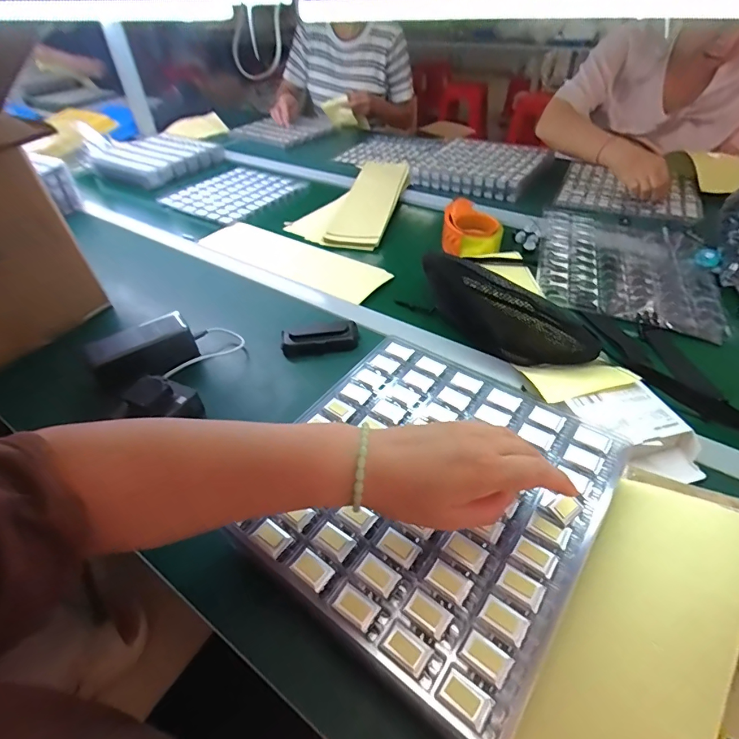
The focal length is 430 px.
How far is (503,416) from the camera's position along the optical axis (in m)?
0.418

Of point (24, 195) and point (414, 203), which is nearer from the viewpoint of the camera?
point (24, 195)

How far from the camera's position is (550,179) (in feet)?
3.823

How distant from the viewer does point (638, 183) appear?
0.816 meters

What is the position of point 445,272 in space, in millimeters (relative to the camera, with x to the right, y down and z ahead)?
(104, -133, 593)

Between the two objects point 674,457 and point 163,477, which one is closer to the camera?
point 163,477

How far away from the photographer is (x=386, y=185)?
3.201 ft

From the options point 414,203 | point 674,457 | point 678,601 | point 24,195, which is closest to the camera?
point 678,601

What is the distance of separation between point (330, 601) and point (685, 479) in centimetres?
37.0

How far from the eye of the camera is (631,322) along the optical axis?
607mm

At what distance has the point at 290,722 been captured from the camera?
0.489 metres

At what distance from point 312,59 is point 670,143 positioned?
1090 mm

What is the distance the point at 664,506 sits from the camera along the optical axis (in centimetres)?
36.2

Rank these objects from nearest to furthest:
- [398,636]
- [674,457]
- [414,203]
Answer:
1. [398,636]
2. [674,457]
3. [414,203]

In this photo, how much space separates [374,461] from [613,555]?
22.3 centimetres

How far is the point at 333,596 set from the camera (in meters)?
0.307

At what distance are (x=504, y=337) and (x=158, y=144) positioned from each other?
1251 millimetres

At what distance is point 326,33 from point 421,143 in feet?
1.574

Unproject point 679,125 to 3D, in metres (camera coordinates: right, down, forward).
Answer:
(0.737, -0.581, 1.027)

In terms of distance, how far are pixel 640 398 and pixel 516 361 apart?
0.151 m

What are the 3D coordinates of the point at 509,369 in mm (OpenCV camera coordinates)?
(184, 0, 566)

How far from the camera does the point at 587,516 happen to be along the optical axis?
341 millimetres

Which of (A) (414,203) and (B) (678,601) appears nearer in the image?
(B) (678,601)
